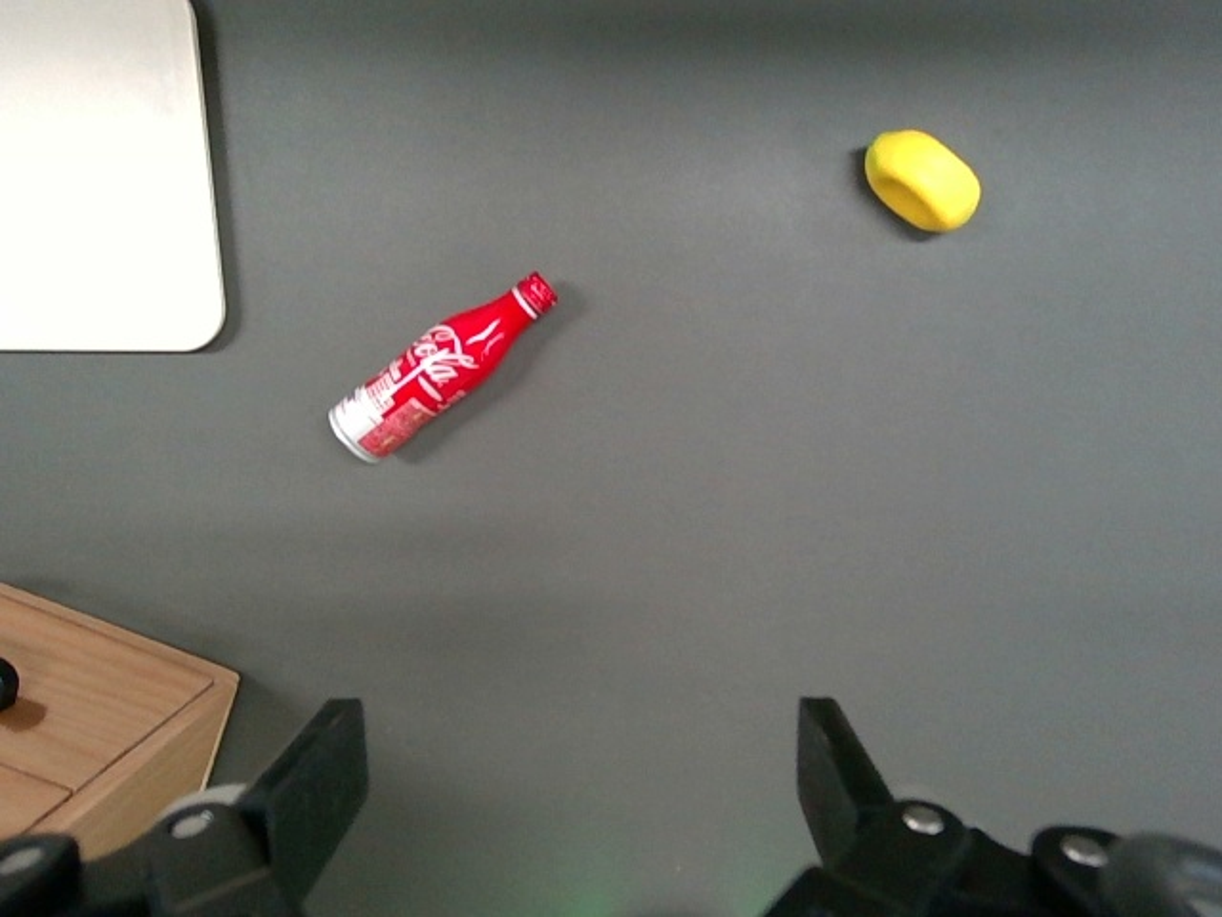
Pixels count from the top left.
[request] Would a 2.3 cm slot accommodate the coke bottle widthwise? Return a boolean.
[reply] False
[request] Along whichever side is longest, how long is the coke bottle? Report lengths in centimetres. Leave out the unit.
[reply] 18.5
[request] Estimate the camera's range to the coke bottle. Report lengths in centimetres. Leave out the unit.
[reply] 51.2
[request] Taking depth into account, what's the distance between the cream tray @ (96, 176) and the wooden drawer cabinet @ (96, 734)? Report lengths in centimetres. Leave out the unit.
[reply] 40.9
